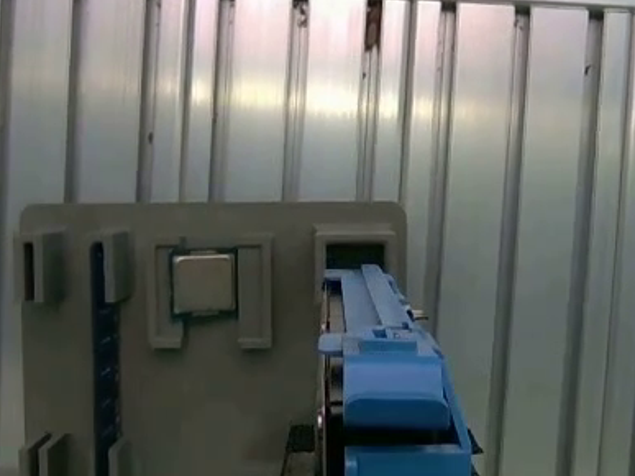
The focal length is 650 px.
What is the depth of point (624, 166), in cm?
35.6
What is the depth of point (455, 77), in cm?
35.3
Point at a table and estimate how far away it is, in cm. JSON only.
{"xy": [632, 297], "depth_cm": 35.6}
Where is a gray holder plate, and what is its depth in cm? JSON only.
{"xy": [223, 427], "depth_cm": 35.1}
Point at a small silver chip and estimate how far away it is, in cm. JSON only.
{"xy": [207, 283], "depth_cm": 33.9}
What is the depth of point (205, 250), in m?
0.342
